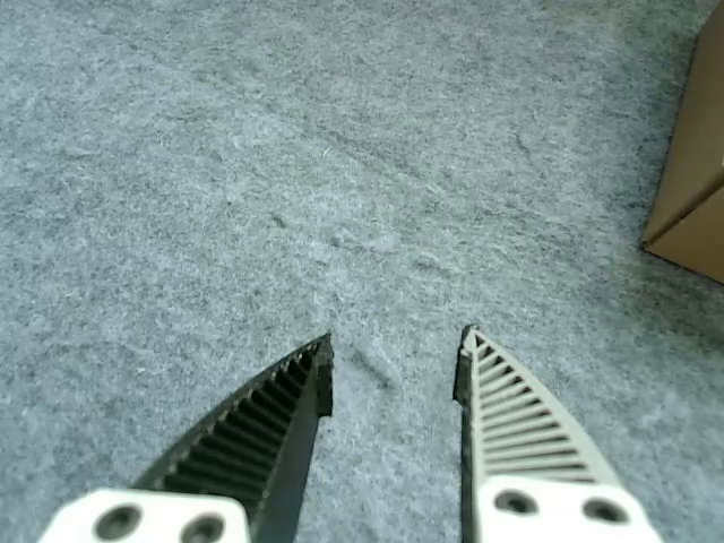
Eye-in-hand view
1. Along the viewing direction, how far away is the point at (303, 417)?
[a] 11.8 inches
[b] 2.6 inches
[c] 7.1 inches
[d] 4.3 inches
d
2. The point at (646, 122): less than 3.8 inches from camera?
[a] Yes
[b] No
b
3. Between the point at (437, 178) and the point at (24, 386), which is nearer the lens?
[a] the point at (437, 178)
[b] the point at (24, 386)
b
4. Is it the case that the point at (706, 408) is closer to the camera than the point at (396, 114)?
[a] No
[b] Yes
b
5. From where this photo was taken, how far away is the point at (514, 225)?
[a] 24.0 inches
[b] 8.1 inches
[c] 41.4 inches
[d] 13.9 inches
b
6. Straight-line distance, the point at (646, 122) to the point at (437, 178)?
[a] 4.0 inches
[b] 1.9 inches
a
